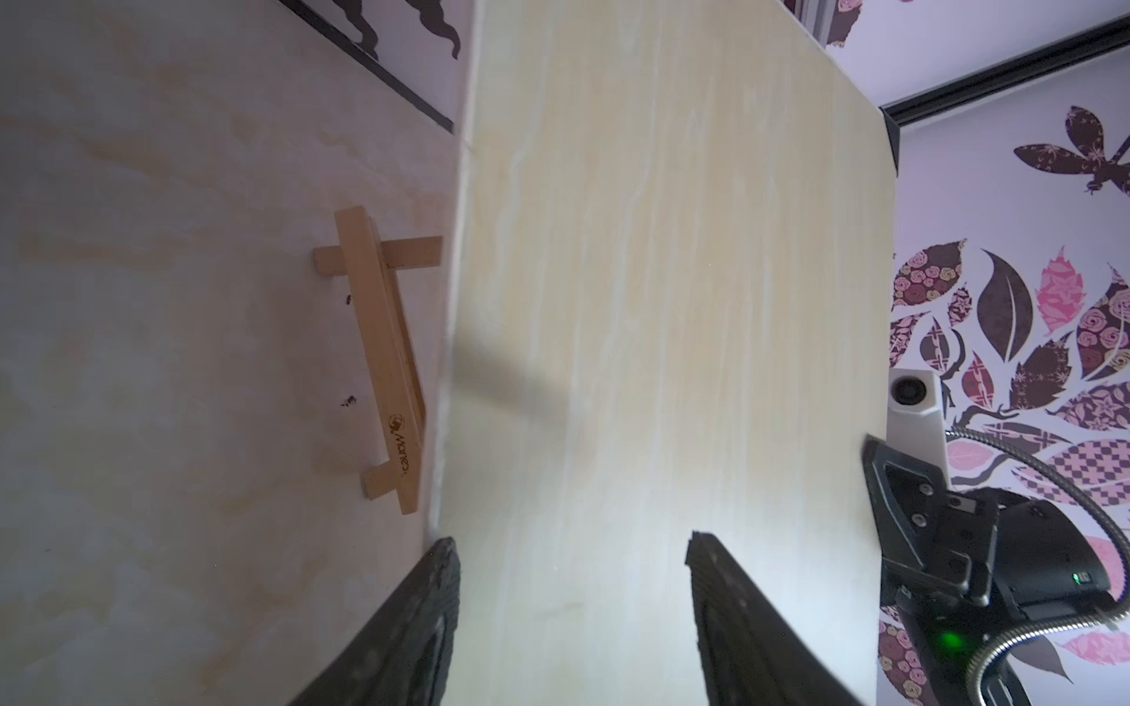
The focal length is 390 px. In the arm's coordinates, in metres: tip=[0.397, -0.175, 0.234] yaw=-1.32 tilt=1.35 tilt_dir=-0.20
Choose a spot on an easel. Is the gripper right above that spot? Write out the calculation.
Easel: pixel (366, 258)
Spot straight below the gripper: (490, 568)
Gap right in the picture ≈ 0.008 m (as if seen from straight overhead; perspective puts the point's pixel left of the landing spot)
Gap up in the picture ≈ 0.176 m
Picture right, in the arm's axes = (cos(yaw), sin(yaw)) = (cos(-1.32), sin(-1.32)) = (0.248, -0.969)
Picture up, in the arm's axes = (-sin(yaw), cos(yaw)) = (0.969, 0.248)
Move = gap right * picture right + gap up * picture up = 0.008 * (0.248, -0.969) + 0.176 * (0.969, 0.248) = (0.173, 0.036) m
Target = tip + move = (0.397, -0.175) + (0.173, 0.036) = (0.570, -0.139) m
Distance to move = sqrt(0.173^2 + 0.036^2) = 0.177 m
Lined up (within 0.02 m)? 0.177 >= 0.02, so no
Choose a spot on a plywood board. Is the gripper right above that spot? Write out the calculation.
Plywood board: pixel (665, 383)
Spot straight below the gripper: (490, 568)
Gap right in the picture ≈ 0.035 m
Gap up in the picture ≈ 0.057 m
Picture right, in the arm's axes = (cos(yaw), sin(yaw)) = (cos(-1.32), sin(-1.32)) = (0.248, -0.969)
Picture up, in the arm's axes = (-sin(yaw), cos(yaw)) = (0.969, 0.248)
Move = gap right * picture right + gap up * picture up = 0.035 * (0.248, -0.969) + 0.057 * (0.969, 0.248) = (0.064, -0.020) m
Target = tip + move = (0.397, -0.175) + (0.064, -0.020) = (0.461, -0.195) m
Distance to move = sqrt(0.064^2 + (-0.020)^2) = 0.067 m
Lined up (within 0.02 m)? 0.067 >= 0.02, so no
